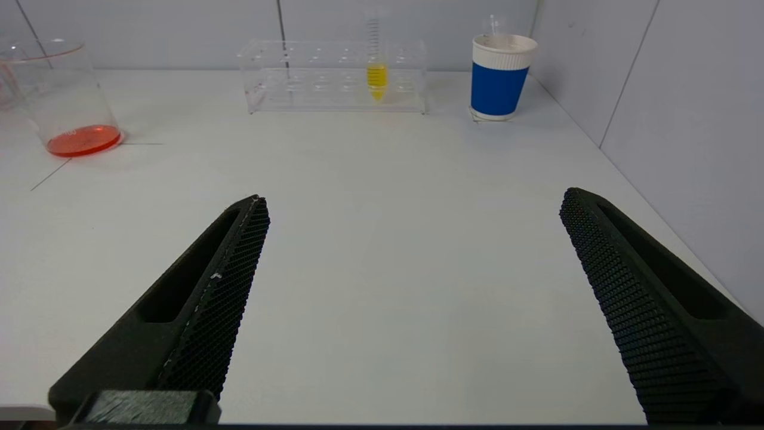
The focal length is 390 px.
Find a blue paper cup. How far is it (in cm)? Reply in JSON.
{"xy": [502, 51], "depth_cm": 44.1}
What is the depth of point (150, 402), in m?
0.060
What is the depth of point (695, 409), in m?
0.069
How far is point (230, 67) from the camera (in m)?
0.659
